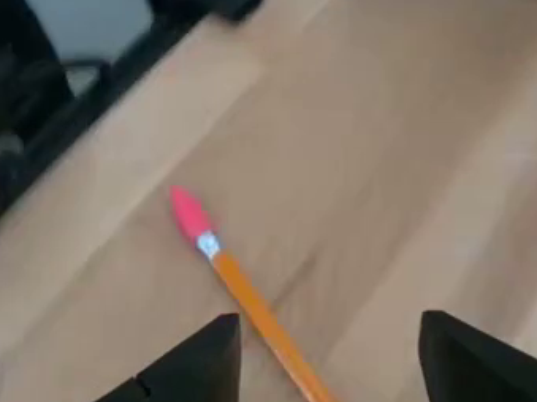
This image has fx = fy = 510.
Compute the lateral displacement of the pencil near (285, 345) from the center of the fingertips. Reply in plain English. The lateral move that lines the hand up with the pencil near (285, 345) is 9 mm to the left.
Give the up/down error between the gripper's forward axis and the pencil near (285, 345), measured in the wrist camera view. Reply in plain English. In the end effector's frame, the pencil near (285, 345)'s up/down displacement from the approach line is 33 mm down.
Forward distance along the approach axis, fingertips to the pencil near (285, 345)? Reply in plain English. The remaining forward travel before the fingers are even with the pencil near (285, 345) is 49 mm.
